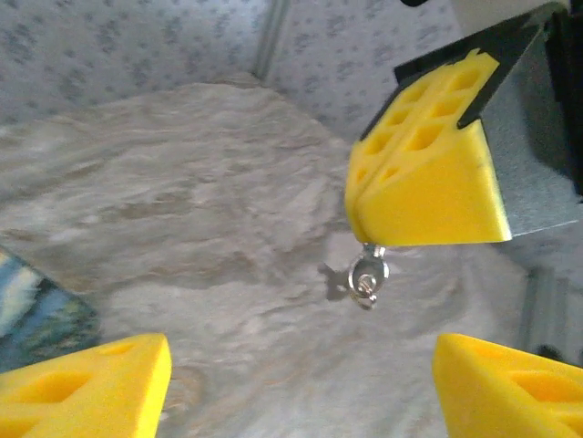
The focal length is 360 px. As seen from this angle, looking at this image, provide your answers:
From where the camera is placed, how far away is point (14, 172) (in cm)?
42.0

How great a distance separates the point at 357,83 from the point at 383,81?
0.06 m

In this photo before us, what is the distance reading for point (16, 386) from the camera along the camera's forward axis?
0.07 m

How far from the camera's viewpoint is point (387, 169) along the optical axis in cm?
10.5

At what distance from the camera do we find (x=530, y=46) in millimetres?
95

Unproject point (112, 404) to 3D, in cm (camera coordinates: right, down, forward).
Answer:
(-3.5, 3.6, 6.8)

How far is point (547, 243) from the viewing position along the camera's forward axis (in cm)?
66.9

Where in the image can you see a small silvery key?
(367, 276)

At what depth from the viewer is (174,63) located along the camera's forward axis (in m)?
0.64

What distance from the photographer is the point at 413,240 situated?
10.3 cm

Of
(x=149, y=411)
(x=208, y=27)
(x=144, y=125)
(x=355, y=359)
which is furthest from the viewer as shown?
(x=208, y=27)

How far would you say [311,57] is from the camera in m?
0.77

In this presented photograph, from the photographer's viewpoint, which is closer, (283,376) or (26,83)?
(283,376)

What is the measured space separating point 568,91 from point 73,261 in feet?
1.39

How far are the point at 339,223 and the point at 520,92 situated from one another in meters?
0.47

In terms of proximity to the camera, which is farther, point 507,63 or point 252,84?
point 252,84

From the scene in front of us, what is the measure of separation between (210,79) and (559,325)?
0.77 meters

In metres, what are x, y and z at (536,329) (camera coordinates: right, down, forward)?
(0.378, 0.173, 0.554)
